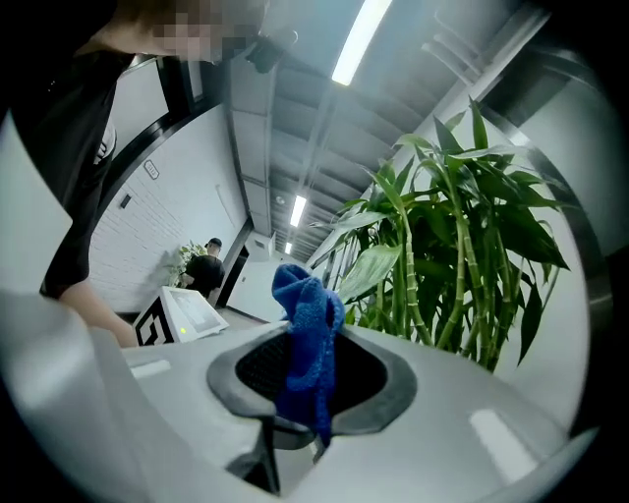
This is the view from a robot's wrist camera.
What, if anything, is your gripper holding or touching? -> My gripper appears to be holding a blue cloth.
Depth reading at the surface at column 255, row 284? I need it in feet. Round it. Answer in JSON. -> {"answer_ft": 17}
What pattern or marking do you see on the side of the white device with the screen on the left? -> A black-and-white geometric design
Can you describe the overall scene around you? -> I'm in an indoor space with white walls, a grey ceiling and long strip lights. A blue cloth is in front of me at a dark opening in a pale surface, with a tall leafy green plant to the right. One person in dark clothing is close by on the left, and another is further back near some greenery.
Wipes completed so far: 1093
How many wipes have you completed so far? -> I have completed 1093 wipes so far.
